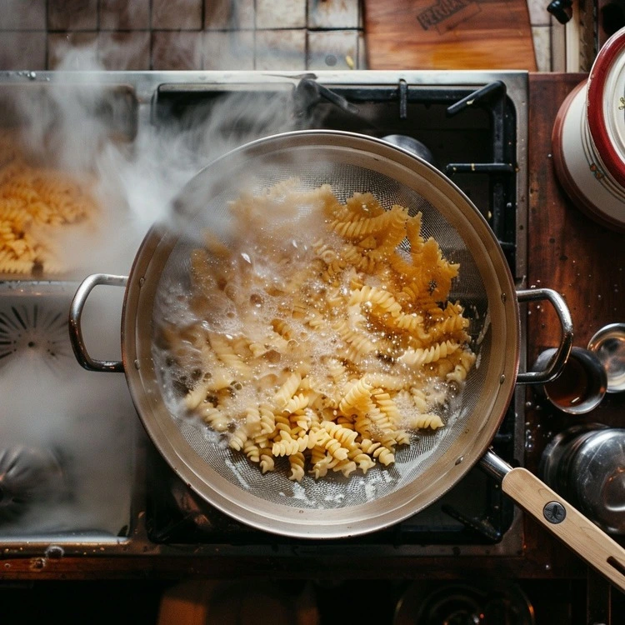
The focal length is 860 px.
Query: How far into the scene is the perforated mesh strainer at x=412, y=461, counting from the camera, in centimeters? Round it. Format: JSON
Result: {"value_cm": 64}
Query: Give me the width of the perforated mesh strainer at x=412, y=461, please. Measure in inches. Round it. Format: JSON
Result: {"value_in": 11}
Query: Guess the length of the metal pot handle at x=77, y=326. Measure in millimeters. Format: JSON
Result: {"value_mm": 66}
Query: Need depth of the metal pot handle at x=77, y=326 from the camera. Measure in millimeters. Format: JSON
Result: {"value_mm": 582}
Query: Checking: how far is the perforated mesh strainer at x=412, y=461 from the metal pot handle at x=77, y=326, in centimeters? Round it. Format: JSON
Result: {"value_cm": 26}
